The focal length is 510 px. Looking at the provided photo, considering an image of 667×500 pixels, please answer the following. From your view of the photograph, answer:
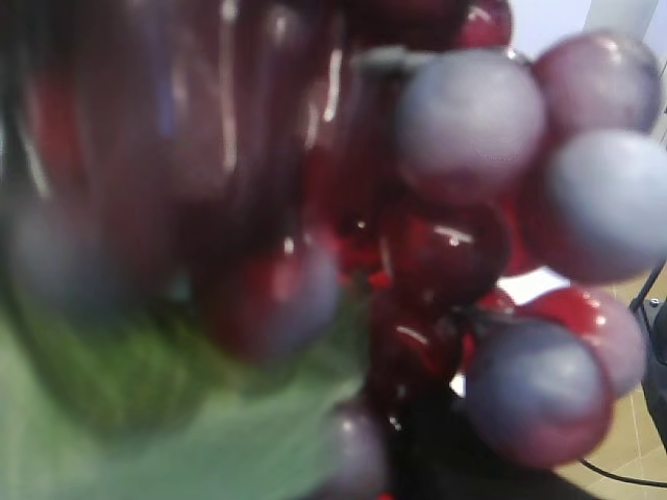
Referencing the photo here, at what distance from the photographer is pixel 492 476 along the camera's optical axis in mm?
66

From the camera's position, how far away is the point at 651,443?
1.075 metres

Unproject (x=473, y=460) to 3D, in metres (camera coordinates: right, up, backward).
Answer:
(0.019, -0.031, -0.070)

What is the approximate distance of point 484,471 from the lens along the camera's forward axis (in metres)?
0.068

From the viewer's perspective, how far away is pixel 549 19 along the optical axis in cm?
99.1

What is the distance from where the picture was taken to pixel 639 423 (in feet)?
3.686

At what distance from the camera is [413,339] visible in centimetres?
8.5

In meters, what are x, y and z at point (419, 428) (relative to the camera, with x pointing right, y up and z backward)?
(0.013, -0.030, -0.080)

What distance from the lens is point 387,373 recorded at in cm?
8.6

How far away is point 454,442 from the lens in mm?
75

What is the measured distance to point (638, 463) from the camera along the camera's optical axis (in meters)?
1.025
